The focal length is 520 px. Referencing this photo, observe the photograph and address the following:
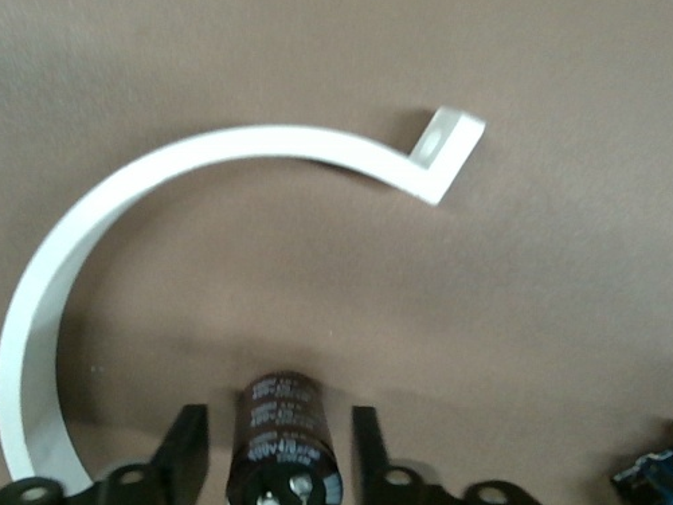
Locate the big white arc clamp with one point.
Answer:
[78,238]

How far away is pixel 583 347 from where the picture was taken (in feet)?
0.599

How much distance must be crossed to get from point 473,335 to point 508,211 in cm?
4.2

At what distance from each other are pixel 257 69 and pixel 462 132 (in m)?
0.063

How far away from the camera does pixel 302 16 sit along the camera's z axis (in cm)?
15.0

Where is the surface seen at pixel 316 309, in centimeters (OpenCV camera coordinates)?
(-0.7, 1.8, 16.7)

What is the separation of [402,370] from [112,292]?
97 millimetres

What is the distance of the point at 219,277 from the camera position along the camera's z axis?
0.161 m

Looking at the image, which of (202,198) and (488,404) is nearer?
(202,198)

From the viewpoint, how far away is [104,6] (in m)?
0.143

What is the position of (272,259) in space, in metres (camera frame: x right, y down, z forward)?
(-0.020, 0.002, 0.162)

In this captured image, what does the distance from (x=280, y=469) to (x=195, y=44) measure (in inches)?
4.63

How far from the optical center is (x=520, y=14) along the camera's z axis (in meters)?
0.158

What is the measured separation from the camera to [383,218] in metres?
0.165

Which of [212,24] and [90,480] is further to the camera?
[90,480]

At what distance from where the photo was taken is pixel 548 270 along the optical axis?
0.575 feet

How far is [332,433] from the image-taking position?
17.7 centimetres

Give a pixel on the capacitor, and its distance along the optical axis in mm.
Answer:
(286, 453), 126 mm
